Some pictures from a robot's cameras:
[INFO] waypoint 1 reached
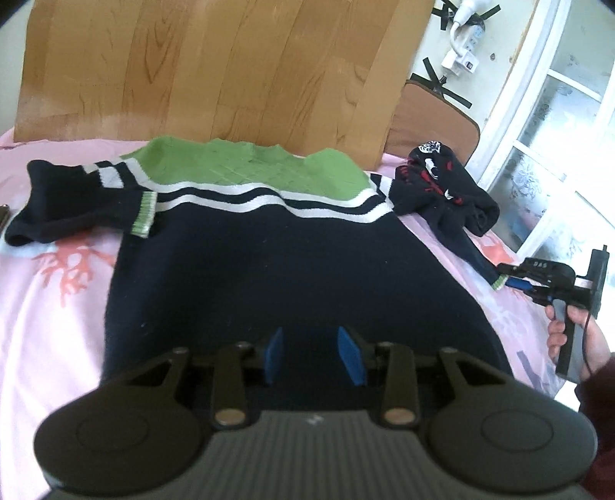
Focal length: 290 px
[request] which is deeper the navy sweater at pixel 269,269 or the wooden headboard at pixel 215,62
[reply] The wooden headboard
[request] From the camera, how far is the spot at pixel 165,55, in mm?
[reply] 330 mm
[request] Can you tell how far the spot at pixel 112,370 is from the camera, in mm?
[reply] 130 mm
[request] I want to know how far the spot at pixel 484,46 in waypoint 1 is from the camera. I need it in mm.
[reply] 496 mm
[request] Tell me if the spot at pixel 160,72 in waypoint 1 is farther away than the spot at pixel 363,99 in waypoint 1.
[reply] No
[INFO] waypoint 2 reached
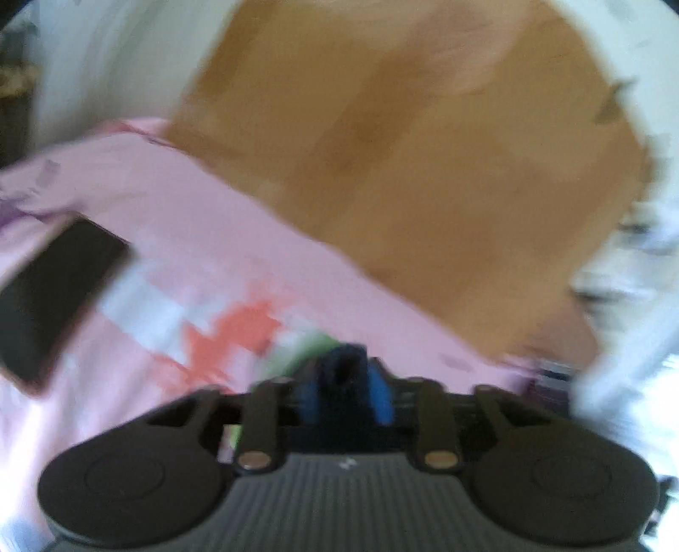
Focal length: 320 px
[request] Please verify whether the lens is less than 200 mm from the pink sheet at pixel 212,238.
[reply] No
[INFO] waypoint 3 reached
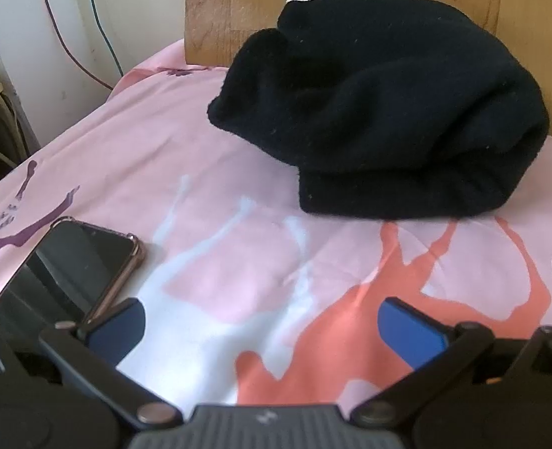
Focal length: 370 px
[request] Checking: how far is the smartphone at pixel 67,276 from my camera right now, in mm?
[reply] 195 mm
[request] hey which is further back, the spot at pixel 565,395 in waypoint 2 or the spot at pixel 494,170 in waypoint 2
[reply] The spot at pixel 565,395 in waypoint 2
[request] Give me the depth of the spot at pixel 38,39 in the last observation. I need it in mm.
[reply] 390 mm
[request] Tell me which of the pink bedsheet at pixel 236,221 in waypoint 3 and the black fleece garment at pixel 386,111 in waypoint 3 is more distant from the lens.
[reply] The pink bedsheet
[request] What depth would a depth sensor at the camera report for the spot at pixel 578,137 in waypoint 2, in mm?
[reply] 384 mm
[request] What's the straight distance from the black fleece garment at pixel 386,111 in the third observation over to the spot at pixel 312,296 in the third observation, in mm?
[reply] 99 mm
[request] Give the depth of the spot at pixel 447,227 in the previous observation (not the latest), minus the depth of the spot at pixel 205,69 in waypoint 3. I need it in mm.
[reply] 115 mm
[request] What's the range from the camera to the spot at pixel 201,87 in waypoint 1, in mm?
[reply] 397 mm
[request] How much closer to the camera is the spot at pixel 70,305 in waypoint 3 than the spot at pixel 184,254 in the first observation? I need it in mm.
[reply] 38 mm
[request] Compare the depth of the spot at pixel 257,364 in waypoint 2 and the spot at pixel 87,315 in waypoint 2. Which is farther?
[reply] The spot at pixel 257,364 in waypoint 2
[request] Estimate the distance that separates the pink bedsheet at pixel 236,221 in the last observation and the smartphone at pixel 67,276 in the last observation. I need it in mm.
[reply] 109 mm
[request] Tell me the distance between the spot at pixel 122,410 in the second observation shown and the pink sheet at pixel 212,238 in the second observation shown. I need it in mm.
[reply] 225 mm
